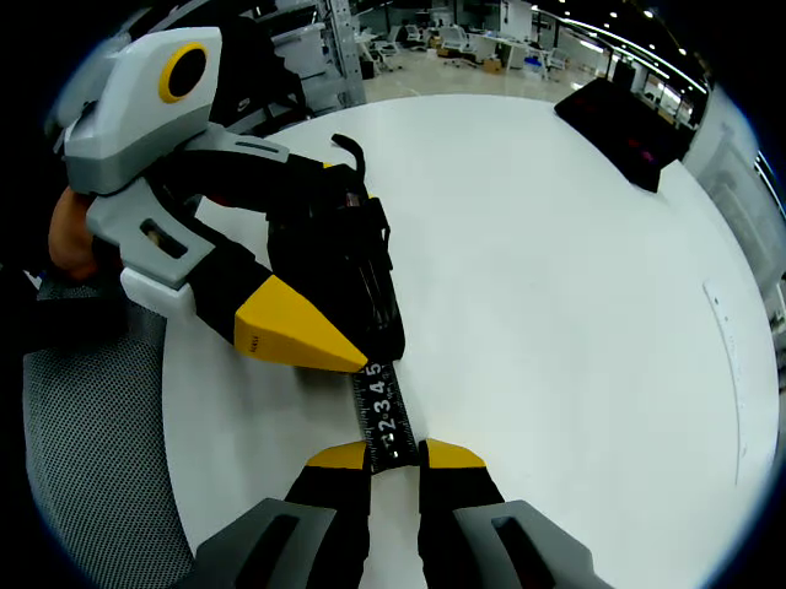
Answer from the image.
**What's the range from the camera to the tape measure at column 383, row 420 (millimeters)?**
108 mm

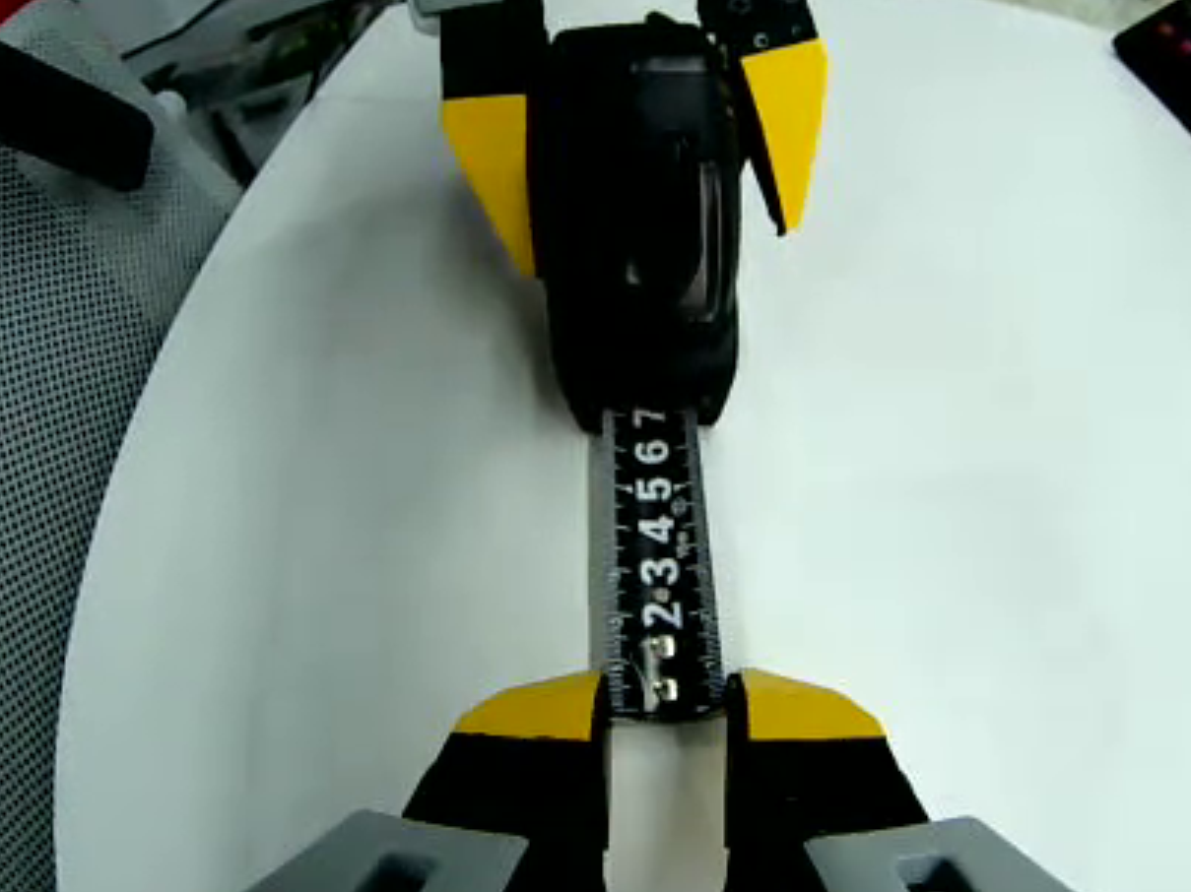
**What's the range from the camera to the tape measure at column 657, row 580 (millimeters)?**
128 mm

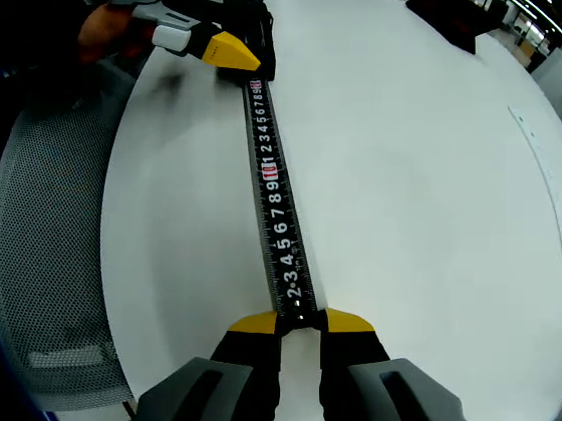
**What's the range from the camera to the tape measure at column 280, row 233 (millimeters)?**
119 mm

